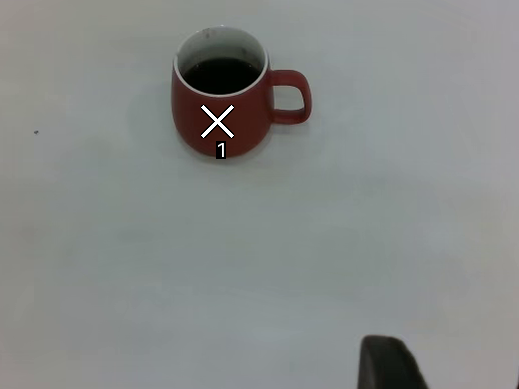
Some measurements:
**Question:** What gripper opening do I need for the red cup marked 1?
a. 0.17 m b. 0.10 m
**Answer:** b

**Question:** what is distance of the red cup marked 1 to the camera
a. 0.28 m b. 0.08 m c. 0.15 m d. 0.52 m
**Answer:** d

